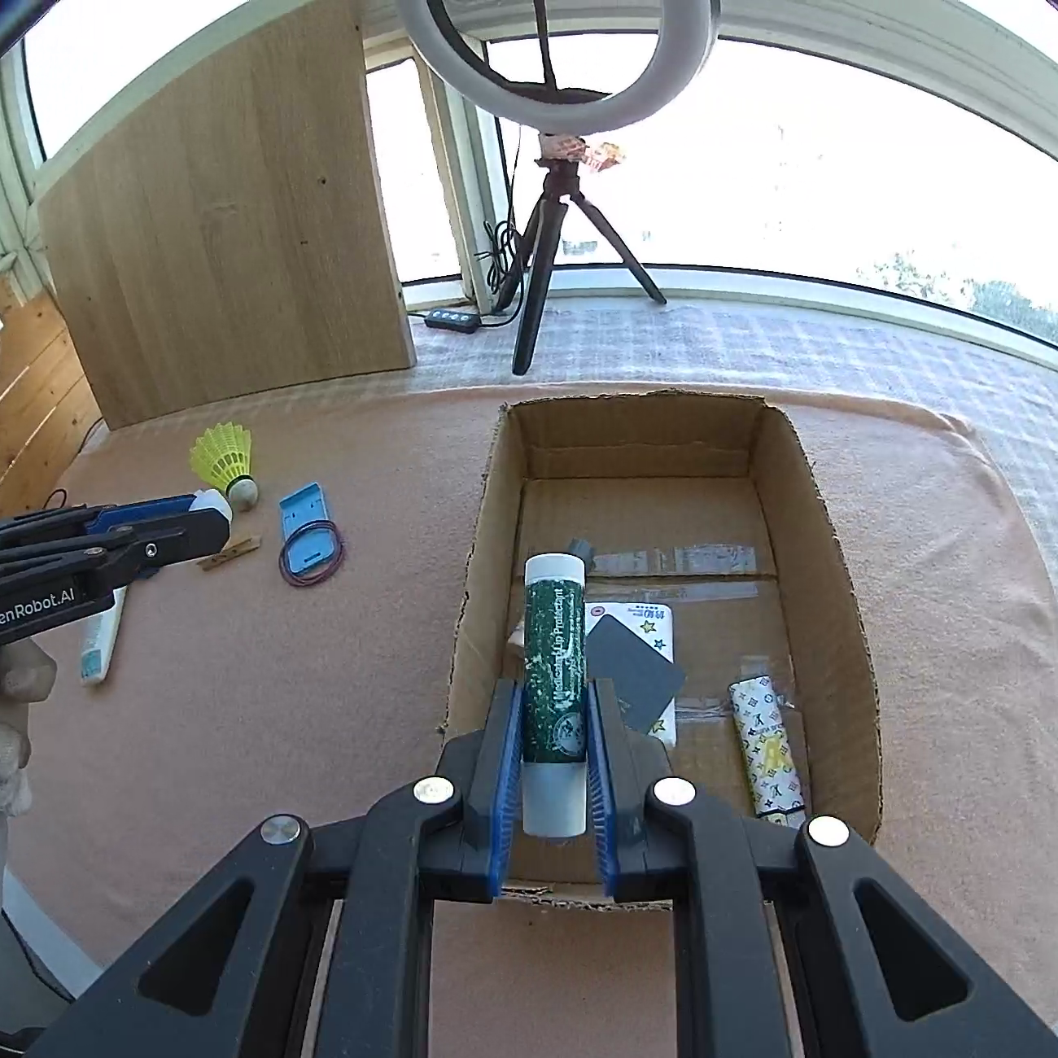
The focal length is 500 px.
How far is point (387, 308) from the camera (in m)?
0.41
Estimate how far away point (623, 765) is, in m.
0.08
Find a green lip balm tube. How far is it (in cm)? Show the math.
Pixel: (555, 684)
Edges: (523, 695), (583, 695)
Apparent span = 583 - 523 = 60 px
Physical span ≈ 1.4 cm
Depth = focal length · physical span / apparent span = 500 · 1.4 / 60 = 11.7 cm
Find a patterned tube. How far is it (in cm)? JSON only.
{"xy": [768, 754], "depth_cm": 20.3}
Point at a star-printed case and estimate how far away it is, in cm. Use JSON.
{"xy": [653, 623], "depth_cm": 23.4}
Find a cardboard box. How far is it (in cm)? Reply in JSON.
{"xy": [836, 570], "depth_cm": 20.8}
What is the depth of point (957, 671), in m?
0.22
